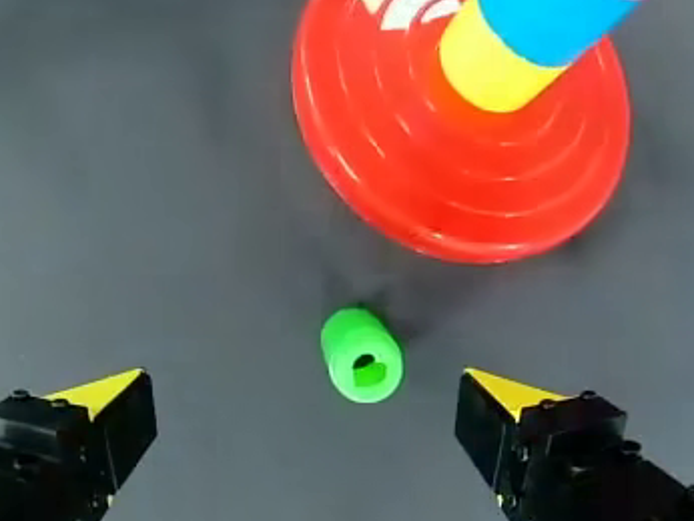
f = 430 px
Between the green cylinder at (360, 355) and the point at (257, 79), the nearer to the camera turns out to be the green cylinder at (360, 355).
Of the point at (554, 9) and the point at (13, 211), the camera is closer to the point at (554, 9).
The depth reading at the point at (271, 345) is 18.2 centimeters.
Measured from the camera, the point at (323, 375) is 18.3 centimeters away.
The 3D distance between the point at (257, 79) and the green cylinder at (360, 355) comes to 13.0 centimeters.
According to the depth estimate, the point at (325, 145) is 16.1 centimeters from the camera.
